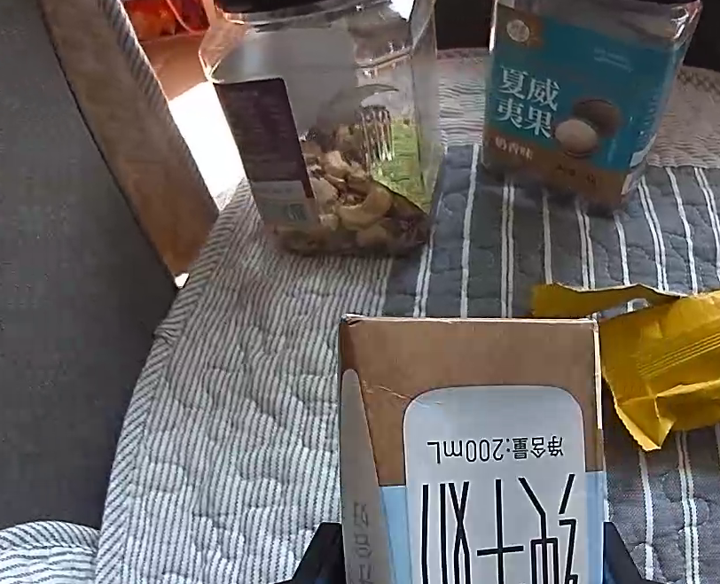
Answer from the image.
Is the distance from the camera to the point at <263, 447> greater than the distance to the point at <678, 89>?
no

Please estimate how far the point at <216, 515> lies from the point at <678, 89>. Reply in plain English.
The point at <216, 515> and the point at <678, 89> are 17.1 in apart.

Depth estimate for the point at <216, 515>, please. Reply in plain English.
Seen from the camera, the point at <216, 515> lies at a depth of 8.4 in.

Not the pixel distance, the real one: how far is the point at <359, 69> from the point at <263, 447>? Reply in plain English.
Between the point at <359, 69> and the point at <263, 447>, the distance is 6.5 in.

